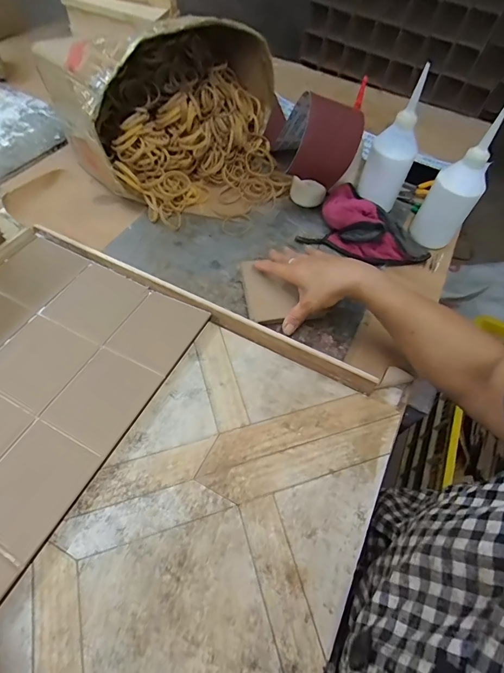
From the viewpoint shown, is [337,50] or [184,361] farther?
[337,50]

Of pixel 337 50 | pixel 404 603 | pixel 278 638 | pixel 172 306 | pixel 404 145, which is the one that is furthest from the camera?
pixel 337 50

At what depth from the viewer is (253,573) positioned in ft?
1.120

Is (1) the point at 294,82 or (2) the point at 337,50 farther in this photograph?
(2) the point at 337,50

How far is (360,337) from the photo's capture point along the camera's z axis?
0.501 m

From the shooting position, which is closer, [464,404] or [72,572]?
[72,572]

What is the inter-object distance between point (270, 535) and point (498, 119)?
0.568 meters

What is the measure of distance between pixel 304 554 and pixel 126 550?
0.175 metres

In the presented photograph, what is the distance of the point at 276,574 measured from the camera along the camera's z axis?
0.343m

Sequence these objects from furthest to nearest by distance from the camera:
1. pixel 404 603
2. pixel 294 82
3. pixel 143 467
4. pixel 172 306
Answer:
1. pixel 294 82
2. pixel 172 306
3. pixel 143 467
4. pixel 404 603

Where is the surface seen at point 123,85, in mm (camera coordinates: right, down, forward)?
(-203, -394, 557)

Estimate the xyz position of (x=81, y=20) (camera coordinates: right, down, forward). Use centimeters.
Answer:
(-40.0, -74.0, 83.1)

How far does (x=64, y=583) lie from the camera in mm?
331

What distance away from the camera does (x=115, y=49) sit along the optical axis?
46.8 cm

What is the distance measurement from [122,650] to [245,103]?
77.6cm

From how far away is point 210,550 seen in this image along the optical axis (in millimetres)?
350

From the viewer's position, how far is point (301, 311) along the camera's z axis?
45.5 cm

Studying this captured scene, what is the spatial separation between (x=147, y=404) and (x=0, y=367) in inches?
7.58

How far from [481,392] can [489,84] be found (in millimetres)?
1728

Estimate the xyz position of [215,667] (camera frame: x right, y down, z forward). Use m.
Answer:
(-0.032, 0.284, 0.305)

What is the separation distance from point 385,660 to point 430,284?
487mm

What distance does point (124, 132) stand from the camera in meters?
0.546

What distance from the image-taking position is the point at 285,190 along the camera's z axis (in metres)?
0.645
